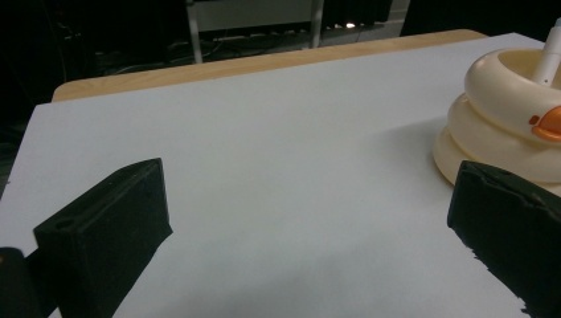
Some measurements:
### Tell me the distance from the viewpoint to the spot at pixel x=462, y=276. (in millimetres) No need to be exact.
187 millimetres

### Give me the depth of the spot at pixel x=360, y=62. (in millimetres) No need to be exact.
433 millimetres

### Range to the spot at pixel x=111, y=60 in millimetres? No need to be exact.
1723 millimetres

